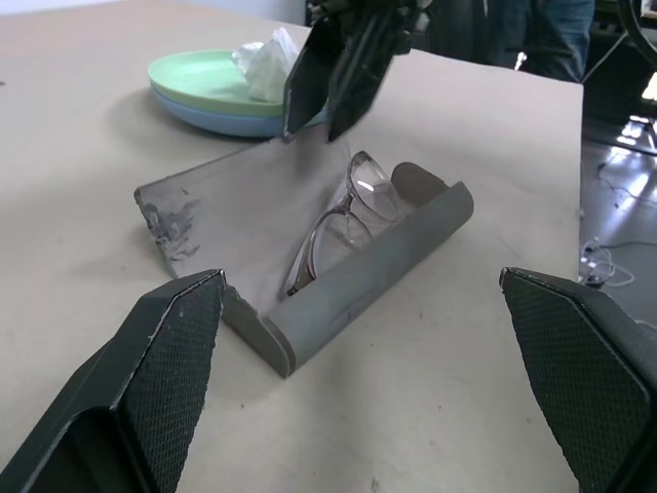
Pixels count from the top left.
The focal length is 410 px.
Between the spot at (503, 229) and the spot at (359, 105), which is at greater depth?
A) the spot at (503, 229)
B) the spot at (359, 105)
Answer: A)
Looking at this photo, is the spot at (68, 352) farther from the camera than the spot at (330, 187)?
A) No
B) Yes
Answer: A)
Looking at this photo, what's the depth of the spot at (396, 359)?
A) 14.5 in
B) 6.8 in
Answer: B)
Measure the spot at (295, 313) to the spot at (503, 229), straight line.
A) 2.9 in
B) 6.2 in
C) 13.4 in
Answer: B)
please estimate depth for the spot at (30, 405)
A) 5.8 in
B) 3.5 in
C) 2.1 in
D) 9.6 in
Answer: A)
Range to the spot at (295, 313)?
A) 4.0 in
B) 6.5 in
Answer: B)
